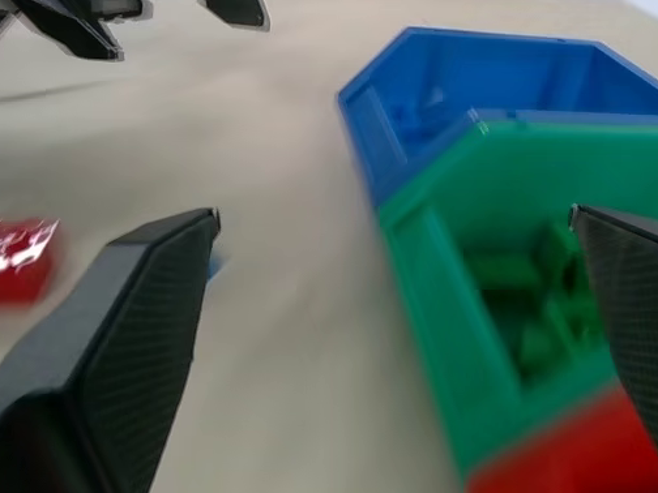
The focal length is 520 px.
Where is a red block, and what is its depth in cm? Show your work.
Location: (9, 257)
Edge pixels: (11, 223), (11, 303)
Size in the image = 303 - 223 = 80 px
Physical size ≈ 3.3 cm
Depth = focal length * physical size / size in the image = 520 * 3.3 / 80 = 21.4 cm
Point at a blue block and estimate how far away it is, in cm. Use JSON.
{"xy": [439, 81], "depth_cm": 32.6}
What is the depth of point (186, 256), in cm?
8.5
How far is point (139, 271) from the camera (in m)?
0.07
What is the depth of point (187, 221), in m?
0.09
